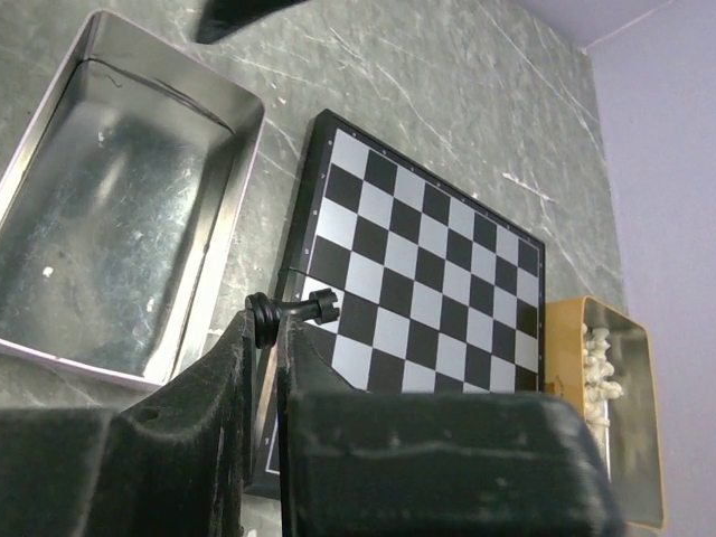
Q1. What is the length of the shiny silver tray at (85,285) at its widest or tallest, whichever is longer?
A1. 19.4cm

Q2. What's the straight distance from the board at (431,267) over to the shiny silver tray at (85,285)?
A2. 26.4cm

Q3. Given the board and the shiny silver tray at (85,285), return the one closer to the camera.
A3. the shiny silver tray

Q4. Grasp planning: width of the shiny silver tray at (85,285)?
A4. 13.3cm

